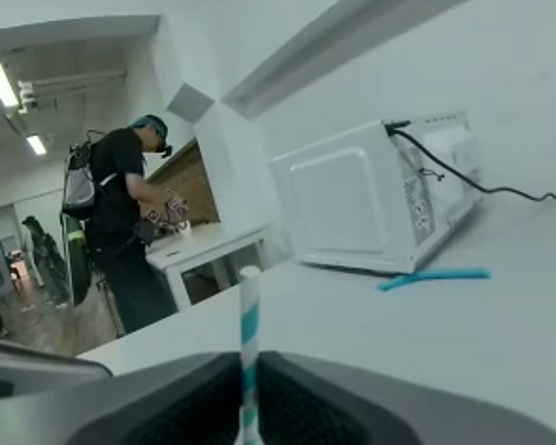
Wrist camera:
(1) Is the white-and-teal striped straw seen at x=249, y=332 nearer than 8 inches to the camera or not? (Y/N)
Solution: Y.
